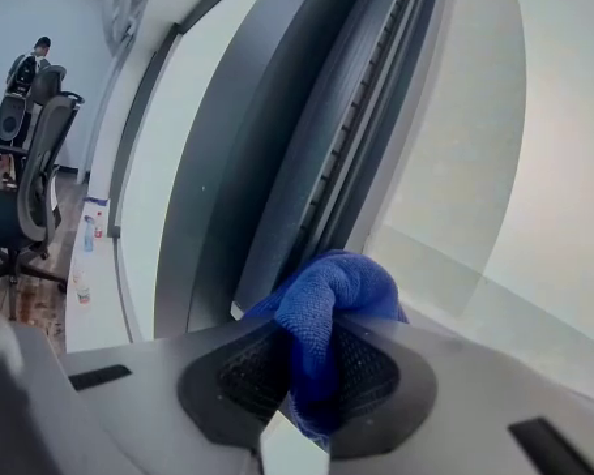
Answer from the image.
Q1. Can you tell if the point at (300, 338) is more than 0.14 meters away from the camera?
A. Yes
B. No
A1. B

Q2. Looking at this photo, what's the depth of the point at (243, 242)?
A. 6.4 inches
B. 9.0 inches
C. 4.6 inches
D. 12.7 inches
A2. C

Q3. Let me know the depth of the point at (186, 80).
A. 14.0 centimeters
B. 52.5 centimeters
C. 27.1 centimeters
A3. B

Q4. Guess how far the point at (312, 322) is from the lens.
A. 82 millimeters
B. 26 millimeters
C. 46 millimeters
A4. A

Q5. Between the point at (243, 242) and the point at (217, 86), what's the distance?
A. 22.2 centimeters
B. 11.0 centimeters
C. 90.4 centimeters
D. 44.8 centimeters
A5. B

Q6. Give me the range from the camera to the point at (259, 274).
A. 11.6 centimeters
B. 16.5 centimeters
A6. A

